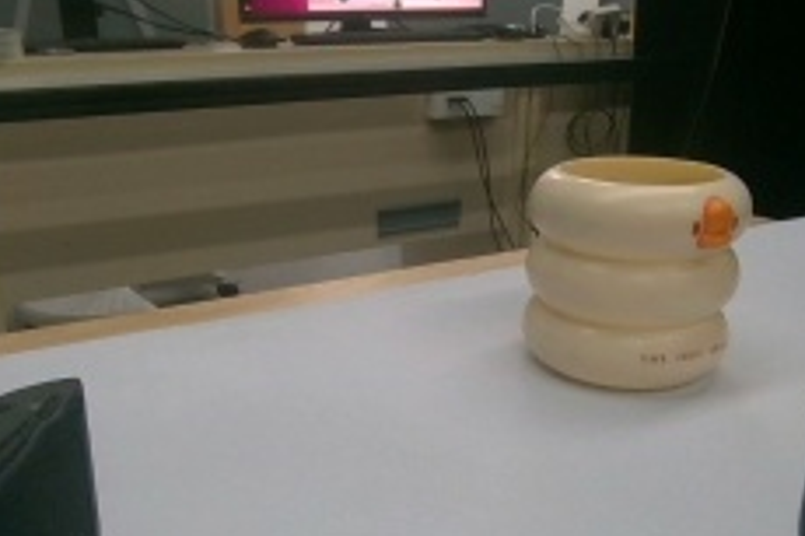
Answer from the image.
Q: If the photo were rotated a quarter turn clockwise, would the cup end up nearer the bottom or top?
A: bottom
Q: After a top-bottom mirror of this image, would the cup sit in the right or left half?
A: right
